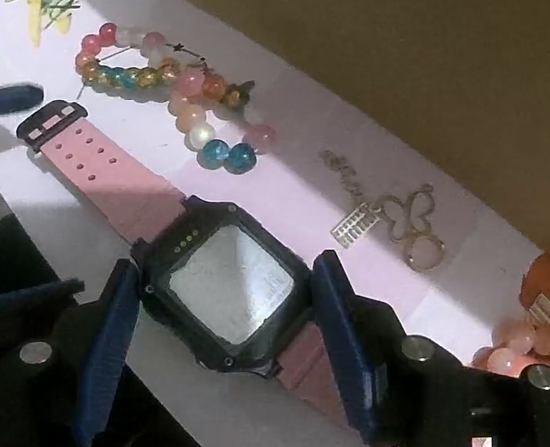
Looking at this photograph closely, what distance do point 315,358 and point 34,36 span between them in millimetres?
210

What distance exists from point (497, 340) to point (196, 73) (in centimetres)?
14.2

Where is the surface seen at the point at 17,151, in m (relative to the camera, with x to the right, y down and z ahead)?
(-0.117, -0.030, 0.175)

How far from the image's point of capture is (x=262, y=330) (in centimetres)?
11.8

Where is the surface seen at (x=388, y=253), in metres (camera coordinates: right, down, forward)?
(0.037, 0.010, 0.141)

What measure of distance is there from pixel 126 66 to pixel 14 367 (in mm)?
145

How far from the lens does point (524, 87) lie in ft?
0.268

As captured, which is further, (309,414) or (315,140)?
(315,140)

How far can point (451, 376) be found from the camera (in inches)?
3.01

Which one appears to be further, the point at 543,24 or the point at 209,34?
the point at 209,34

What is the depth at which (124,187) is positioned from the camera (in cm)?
13.4

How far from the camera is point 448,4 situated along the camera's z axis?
0.258 feet

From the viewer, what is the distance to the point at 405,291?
136 millimetres

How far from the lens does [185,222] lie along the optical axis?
0.422 ft

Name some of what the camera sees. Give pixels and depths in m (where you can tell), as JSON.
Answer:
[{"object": "peach bead bracelet", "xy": [548, 353]}, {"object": "gold butterfly charm", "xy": [407, 217], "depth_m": 0.143}, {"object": "watch", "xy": [227, 297], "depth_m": 0.120}, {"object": "open cardboard box", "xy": [442, 10], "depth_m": 0.082}]

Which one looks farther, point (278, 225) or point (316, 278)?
point (278, 225)

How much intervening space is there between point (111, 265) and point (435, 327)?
11.4cm

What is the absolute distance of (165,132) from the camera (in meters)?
0.166
